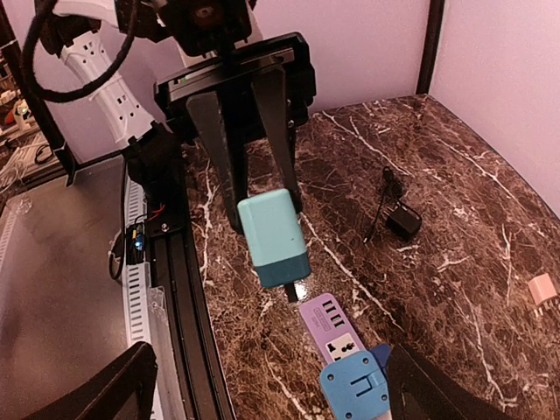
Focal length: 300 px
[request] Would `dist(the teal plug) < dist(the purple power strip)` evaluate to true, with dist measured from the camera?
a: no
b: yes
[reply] b: yes
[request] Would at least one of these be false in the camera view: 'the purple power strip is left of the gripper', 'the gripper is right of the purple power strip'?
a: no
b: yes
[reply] b: yes
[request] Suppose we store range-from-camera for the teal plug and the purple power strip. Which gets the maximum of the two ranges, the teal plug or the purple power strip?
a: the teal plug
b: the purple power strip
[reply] b: the purple power strip
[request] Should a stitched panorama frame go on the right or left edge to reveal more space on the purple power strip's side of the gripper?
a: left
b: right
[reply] b: right
